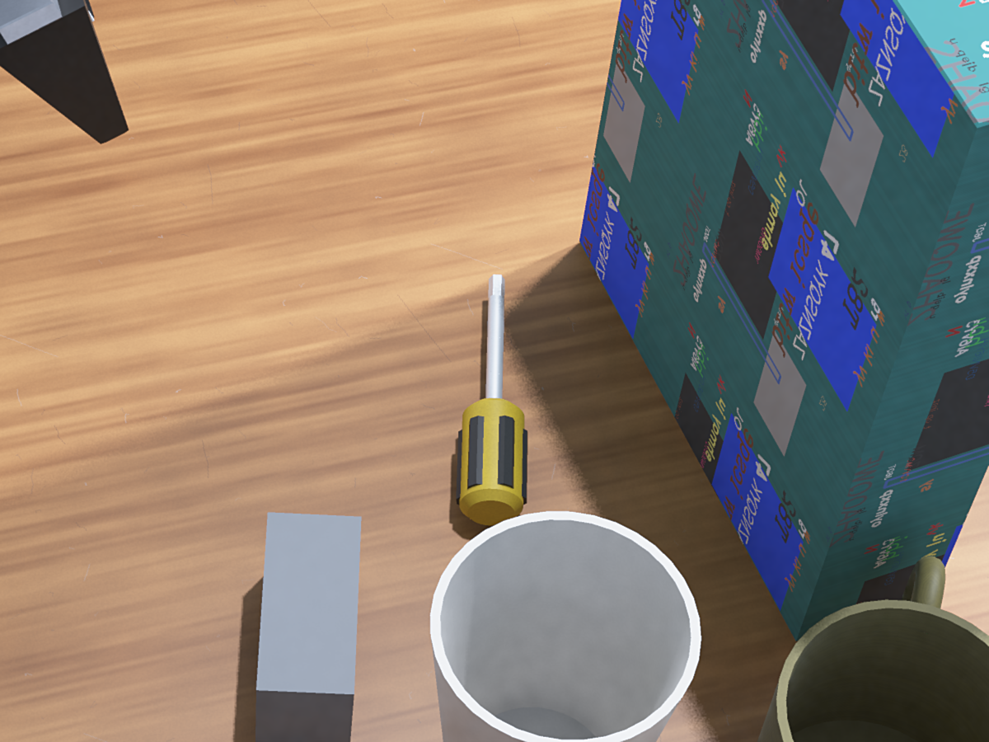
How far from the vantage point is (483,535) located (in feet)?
2.738

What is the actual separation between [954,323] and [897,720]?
0.587 ft

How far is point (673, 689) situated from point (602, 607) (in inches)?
2.08

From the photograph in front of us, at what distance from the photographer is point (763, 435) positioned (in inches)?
36.12

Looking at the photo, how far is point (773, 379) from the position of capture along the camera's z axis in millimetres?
895

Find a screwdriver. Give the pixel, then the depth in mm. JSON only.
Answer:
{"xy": [493, 436], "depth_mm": 955}

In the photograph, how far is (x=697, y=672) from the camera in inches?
36.76

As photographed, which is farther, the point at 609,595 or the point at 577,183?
the point at 577,183

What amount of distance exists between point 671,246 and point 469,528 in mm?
124

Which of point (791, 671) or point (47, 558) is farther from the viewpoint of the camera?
point (47, 558)

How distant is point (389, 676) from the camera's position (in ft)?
3.028

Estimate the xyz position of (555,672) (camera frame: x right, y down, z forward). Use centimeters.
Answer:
(2.1, 10.2, 90.0)

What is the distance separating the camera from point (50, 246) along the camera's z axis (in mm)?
1017

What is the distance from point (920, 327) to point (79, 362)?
341mm

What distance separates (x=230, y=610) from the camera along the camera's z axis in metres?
0.933

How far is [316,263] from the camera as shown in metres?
1.023

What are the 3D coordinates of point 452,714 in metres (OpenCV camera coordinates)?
(-0.013, 0.105, 0.821)

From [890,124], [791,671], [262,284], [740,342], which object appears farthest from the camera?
[262,284]
